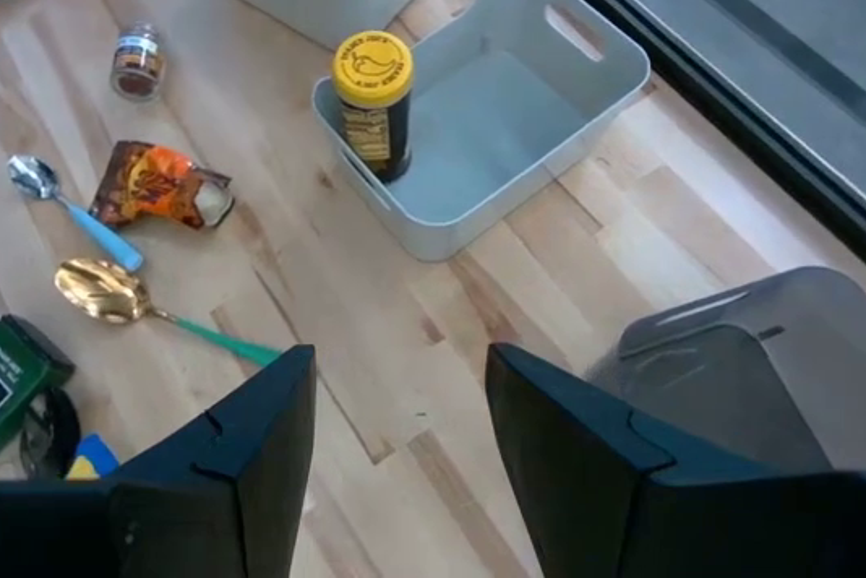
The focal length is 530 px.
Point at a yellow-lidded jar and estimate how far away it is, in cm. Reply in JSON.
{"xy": [373, 67], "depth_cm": 31.5}
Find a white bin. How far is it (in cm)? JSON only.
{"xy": [518, 96], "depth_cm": 42.7}
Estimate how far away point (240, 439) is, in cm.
6.7
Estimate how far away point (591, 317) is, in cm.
36.7
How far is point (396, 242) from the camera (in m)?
0.397
